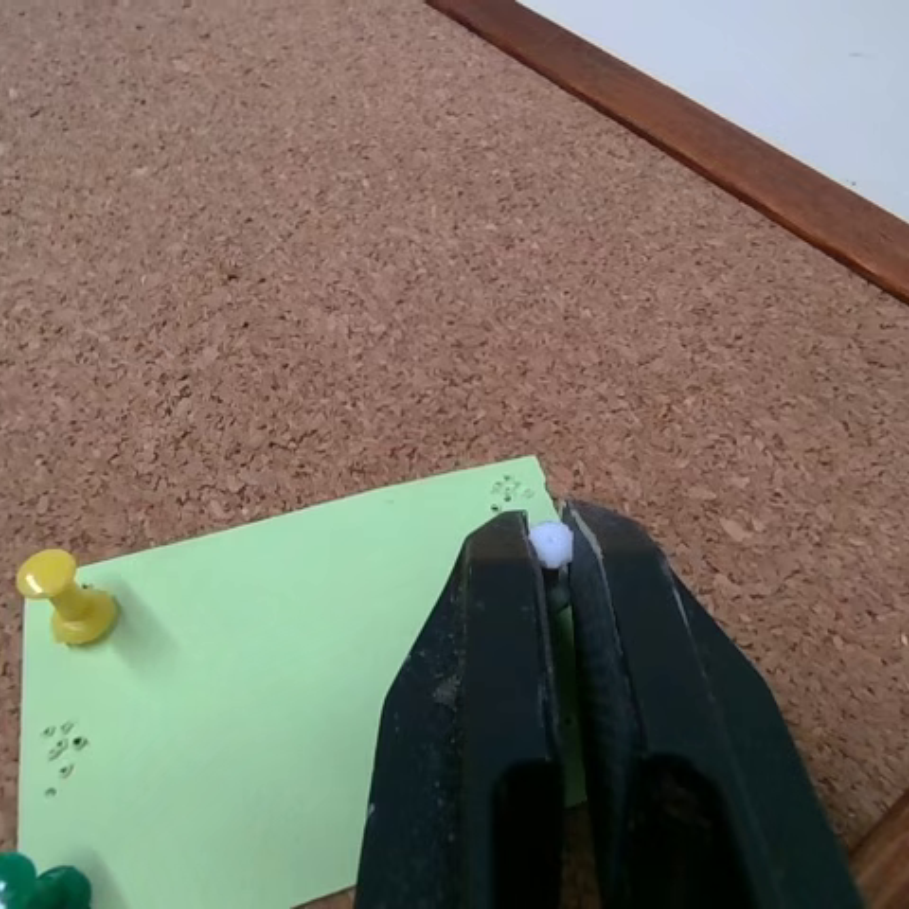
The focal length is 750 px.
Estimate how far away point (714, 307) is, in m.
0.137
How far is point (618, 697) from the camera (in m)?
0.066
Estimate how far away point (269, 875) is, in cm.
8.3
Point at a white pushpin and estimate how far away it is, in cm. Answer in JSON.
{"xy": [550, 546], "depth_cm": 9.2}
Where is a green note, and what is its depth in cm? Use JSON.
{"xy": [260, 720], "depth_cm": 9.3}
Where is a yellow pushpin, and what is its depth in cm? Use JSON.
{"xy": [65, 593], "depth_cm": 9.1}
